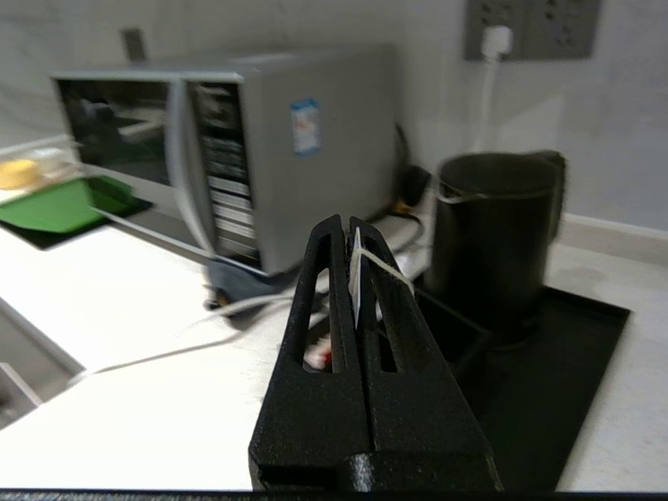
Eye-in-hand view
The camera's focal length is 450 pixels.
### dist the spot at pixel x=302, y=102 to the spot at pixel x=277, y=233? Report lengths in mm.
The vector from the spot at pixel x=302, y=102 to the spot at pixel x=277, y=233 has a length of 166 mm.

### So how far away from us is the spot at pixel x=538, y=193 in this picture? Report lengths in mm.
Along the camera's viewing axis, the spot at pixel x=538, y=193 is 425 mm out.

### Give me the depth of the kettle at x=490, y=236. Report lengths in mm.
Along the camera's viewing axis, the kettle at x=490, y=236 is 441 mm out.

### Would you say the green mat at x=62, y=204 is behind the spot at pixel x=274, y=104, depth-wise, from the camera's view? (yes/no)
Yes.

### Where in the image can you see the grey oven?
x=250, y=145

